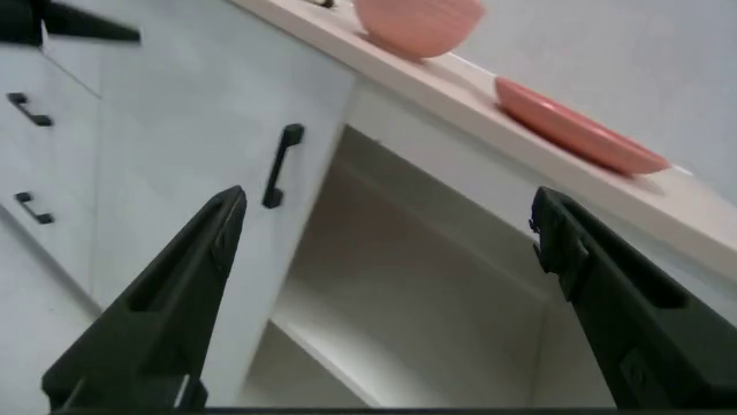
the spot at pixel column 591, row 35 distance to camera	70.2cm
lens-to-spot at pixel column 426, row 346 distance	56.4cm
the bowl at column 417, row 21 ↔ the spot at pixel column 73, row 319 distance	90.5cm
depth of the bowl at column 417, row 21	33.5cm
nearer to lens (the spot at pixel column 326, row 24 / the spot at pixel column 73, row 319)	the spot at pixel column 326, row 24
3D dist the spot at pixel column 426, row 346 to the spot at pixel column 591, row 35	64.5cm
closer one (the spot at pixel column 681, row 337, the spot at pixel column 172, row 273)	the spot at pixel column 681, row 337
